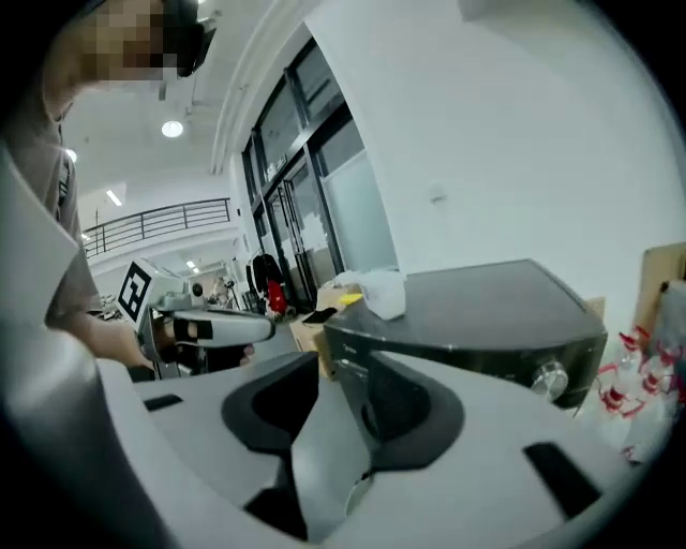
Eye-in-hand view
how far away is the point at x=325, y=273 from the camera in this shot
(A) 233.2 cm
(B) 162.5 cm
(A) 233.2 cm
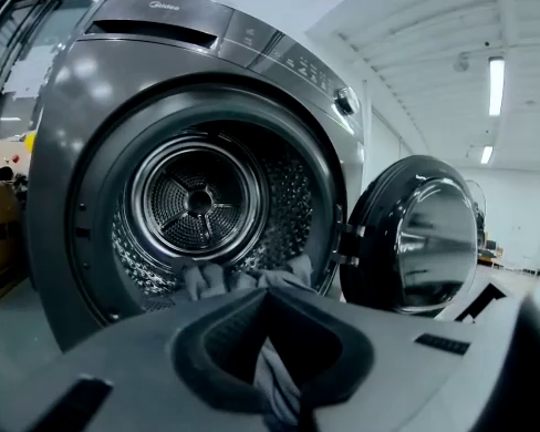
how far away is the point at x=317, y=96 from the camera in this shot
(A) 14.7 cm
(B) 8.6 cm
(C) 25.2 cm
(C) 25.2 cm
